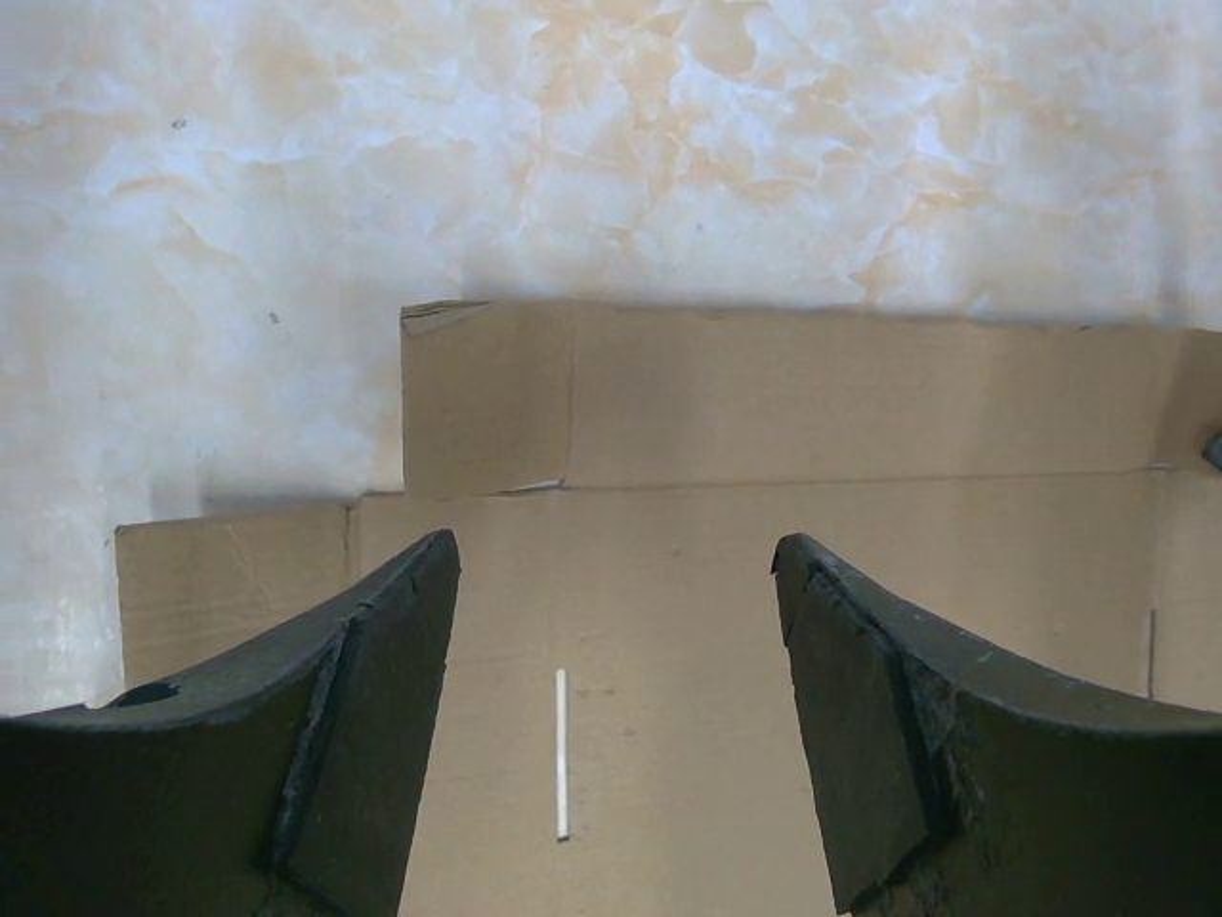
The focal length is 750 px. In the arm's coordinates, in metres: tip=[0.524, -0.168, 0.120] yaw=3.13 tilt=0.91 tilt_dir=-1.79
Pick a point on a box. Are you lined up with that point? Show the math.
Box: at (617, 459)
Spot straight below the gripper: (553, 523)
Offset right in the image ≈ 0.021 m
Offset up in the image ≈ 0.021 m
Image right, in the arm's axes = (cos(yaw), sin(yaw)) = (cos(3.13), sin(3.13)) = (-1.000, 0.012)
Image up, in the arm's axes = (-sin(yaw), cos(yaw)) = (-0.012, -1.000)
Move = offset right × image right + offset up × image up = 0.021 × (-1.000, 0.012) + 0.021 × (-0.012, -1.000) = (-0.021, -0.021) m
New position = tip + move = (0.524, -0.168) + (-0.021, -0.021) = (0.503, -0.189) m
Distance to move = √((-0.021)² + (-0.021)²) = 0.030 m
Lined up (within 0.02 m)? 0.030 ≥ 0.02, so no
